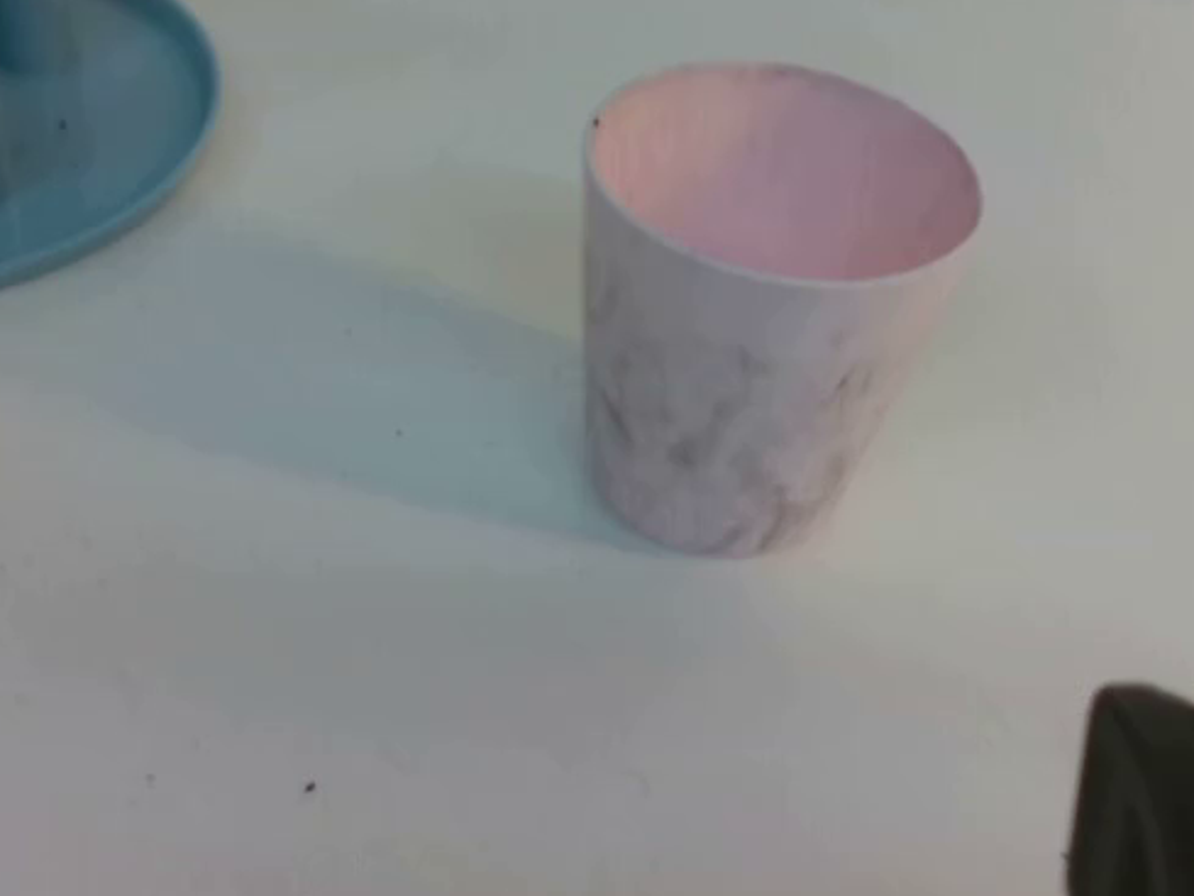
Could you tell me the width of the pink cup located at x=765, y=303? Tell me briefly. Maybe 0.066 m.
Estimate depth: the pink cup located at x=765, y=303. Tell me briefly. It's about 0.253 m away.
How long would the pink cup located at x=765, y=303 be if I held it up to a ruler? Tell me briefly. It measures roughly 0.100 m.
